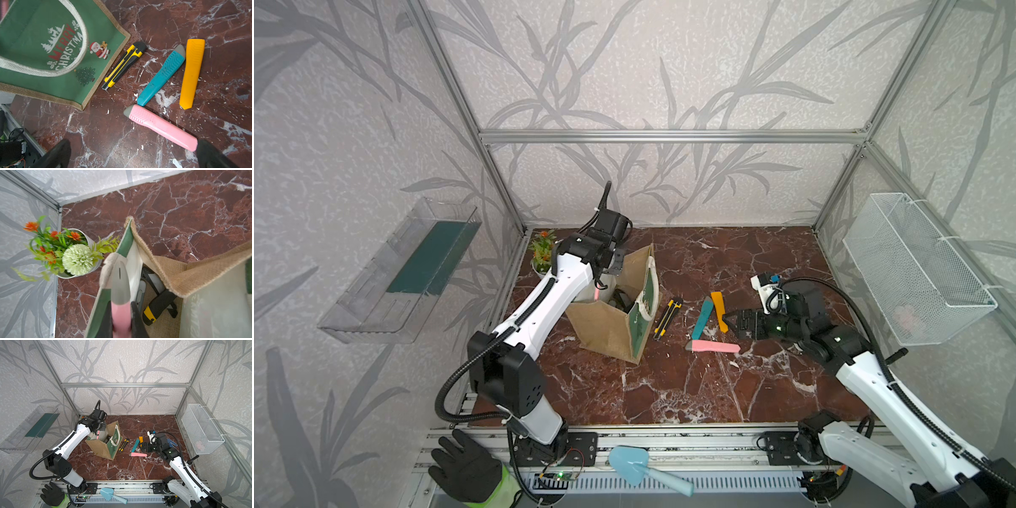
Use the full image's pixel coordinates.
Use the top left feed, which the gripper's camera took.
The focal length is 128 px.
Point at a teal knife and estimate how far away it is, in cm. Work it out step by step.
Location: (161, 77)
Edge pixels: (139, 105), (184, 48)
Span in the image = √((184 − 139)² + (105 − 48)²) = 73 px
True span ≈ 15.5 cm
Depth = focal length × true span ÷ span in the image = 128 × 15.5 ÷ 73 = 27.2 cm
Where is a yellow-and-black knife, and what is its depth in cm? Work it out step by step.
Location: (124, 64)
Edge pixels: (102, 88), (143, 42)
Span in the image = √((143 − 102)² + (88 − 42)²) = 62 px
True span ≈ 16.3 cm
Depth = focal length × true span ÷ span in the image = 128 × 16.3 ÷ 62 = 33.7 cm
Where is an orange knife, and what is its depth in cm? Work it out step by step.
Location: (191, 73)
Edge pixels: (187, 108), (196, 39)
Span in the image = √((196 − 187)² + (108 − 39)²) = 70 px
True span ≈ 13.7 cm
Depth = focal length × true span ÷ span in the image = 128 × 13.7 ÷ 70 = 25.1 cm
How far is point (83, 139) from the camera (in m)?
0.34
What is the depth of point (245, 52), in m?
0.24
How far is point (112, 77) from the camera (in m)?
0.34
